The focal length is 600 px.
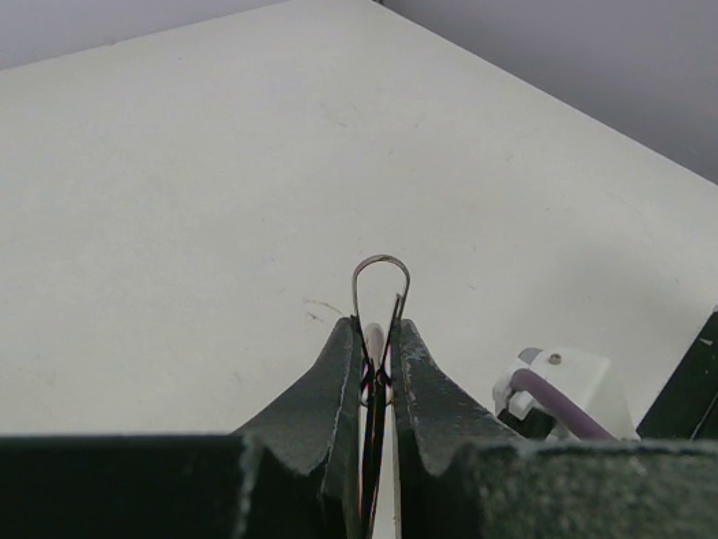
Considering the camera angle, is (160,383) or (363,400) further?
(160,383)

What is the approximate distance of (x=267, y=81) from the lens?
71.1 centimetres

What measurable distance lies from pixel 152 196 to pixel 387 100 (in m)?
0.311

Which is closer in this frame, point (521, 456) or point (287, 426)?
point (521, 456)

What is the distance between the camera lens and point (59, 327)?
1.428ft

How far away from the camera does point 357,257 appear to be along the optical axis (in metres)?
0.521

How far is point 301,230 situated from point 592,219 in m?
0.301

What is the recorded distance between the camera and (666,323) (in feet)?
1.675

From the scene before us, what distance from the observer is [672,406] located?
1.495 ft

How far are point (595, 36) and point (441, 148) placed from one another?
0.297 metres

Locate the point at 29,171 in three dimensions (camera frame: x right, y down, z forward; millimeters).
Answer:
(-297, -88, 546)

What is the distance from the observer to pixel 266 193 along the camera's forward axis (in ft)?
1.860

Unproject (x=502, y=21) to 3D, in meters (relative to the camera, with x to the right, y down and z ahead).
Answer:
(0.208, -0.359, 0.838)

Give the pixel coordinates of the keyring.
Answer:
(380, 282)

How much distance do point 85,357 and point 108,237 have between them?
12.1 cm

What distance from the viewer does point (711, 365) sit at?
490 millimetres

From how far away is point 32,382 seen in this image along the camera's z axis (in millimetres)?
403

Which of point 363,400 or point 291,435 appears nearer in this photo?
point 291,435
